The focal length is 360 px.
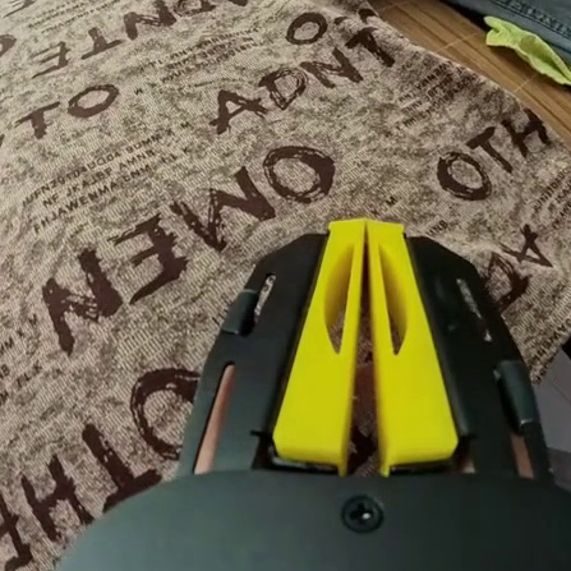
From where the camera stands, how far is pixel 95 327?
0.150m

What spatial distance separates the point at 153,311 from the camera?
0.154 metres

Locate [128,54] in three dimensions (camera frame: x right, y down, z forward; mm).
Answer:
(-115, -149, 204)

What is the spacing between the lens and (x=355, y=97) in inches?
8.01

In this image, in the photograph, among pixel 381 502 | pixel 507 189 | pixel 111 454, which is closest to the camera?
pixel 381 502

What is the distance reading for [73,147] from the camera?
7.01 inches

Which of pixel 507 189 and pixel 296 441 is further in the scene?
pixel 507 189

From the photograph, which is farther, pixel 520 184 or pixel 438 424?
pixel 520 184

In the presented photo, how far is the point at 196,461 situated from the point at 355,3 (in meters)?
0.318

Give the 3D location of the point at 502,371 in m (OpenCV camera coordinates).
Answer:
(0.047, 0.021, 0.070)

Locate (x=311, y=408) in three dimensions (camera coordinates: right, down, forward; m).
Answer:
(0.004, 0.025, 0.072)

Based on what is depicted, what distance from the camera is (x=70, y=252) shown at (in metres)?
0.160

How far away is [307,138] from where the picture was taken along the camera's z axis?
19.1 centimetres

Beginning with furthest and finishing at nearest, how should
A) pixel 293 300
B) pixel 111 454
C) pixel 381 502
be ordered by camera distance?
pixel 111 454
pixel 293 300
pixel 381 502

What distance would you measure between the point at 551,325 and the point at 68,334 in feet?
0.783

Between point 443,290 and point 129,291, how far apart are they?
0.425 ft

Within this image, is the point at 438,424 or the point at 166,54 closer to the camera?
the point at 438,424

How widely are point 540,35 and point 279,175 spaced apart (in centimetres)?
31.2

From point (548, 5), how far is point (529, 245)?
27.7cm

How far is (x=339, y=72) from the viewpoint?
0.210 m

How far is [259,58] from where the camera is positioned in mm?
208

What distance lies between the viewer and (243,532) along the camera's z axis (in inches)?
2.02

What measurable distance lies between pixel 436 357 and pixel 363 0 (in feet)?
0.972
